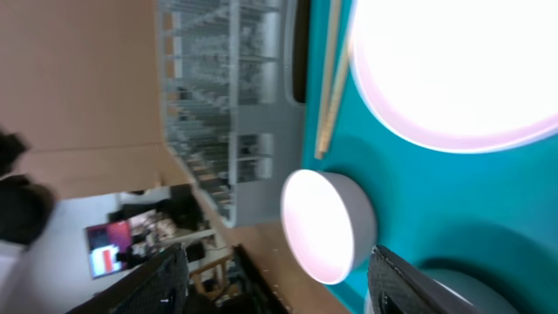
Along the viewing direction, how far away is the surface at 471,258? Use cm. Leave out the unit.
21

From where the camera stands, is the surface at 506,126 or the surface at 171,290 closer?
surface at 171,290

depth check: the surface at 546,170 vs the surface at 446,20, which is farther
surface at 446,20

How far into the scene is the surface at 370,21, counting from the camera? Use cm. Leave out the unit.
25

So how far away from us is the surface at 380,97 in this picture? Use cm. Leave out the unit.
25

